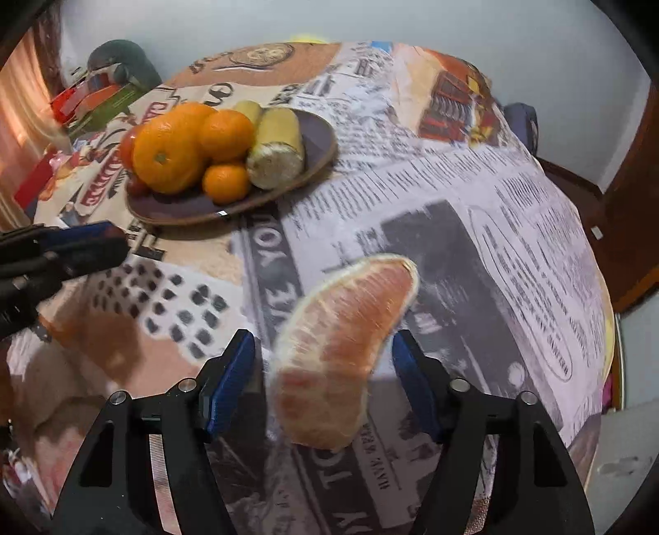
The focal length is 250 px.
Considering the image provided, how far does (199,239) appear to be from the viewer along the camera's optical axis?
0.155m

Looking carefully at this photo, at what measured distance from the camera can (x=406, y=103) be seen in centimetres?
23.8

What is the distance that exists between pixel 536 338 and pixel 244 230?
193mm

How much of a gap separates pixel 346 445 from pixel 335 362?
0.040 meters

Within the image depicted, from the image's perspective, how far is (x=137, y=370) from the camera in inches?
4.23

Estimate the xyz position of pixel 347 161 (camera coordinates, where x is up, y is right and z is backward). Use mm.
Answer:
(89, 20, -190)

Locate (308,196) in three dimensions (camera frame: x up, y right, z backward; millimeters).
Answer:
(53, -10, -171)

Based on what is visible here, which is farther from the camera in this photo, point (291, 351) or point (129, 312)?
point (129, 312)

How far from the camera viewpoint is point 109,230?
4.50 inches

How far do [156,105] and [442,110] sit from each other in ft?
1.509

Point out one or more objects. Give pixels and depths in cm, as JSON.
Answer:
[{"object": "newspaper-print cloth", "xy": [453, 173], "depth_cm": 17.5}, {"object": "peeled citrus segment", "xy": [338, 350], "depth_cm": 10.5}]

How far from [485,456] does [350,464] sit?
2.62 inches

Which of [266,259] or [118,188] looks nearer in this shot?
[266,259]

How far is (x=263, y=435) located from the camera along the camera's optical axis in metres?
0.097

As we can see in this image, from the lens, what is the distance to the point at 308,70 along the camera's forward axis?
1.065ft

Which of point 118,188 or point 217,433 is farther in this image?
point 118,188

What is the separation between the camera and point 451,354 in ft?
0.363

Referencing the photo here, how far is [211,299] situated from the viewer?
0.438 ft
